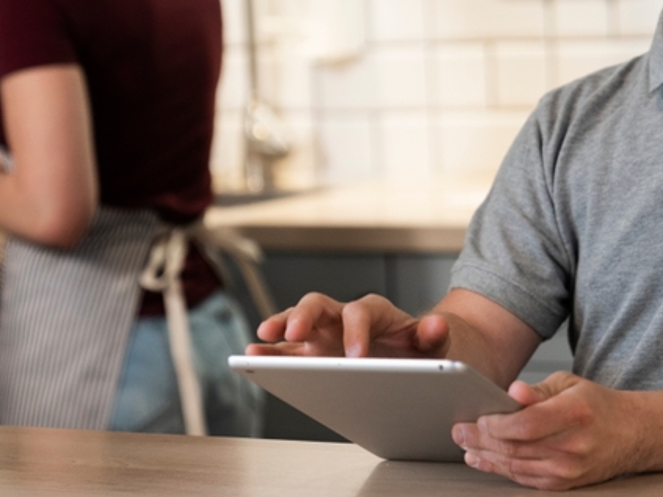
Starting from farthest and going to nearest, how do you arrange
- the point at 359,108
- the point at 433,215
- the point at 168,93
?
the point at 359,108, the point at 433,215, the point at 168,93

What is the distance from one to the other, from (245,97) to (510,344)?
2.20m

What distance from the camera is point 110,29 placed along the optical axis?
214 centimetres

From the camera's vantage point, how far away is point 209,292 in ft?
7.65

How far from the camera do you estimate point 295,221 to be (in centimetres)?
296

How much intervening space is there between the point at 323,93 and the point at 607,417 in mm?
2412

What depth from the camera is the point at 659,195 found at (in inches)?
63.8

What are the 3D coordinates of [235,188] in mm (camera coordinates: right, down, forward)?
(-208, -130, 3664)

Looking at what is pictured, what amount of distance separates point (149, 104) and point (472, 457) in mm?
1016

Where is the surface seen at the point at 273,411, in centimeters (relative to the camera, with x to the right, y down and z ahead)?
(-11, 30, 308)

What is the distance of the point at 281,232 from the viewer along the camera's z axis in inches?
117

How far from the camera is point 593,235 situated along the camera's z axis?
166cm

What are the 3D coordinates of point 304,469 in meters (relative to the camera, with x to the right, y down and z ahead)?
(-0.02, 0.19, 1.42)

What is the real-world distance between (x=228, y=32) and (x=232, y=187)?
0.37 metres

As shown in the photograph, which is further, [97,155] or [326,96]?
[326,96]

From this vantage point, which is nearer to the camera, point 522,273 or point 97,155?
point 522,273

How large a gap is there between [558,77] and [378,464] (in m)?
2.07

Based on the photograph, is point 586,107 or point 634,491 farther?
point 586,107

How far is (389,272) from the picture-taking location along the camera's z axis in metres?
2.92

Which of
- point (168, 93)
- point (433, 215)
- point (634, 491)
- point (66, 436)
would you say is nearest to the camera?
point (634, 491)

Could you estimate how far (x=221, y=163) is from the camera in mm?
3887

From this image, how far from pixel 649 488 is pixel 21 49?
1.10 m

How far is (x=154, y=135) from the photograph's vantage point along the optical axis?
224 cm
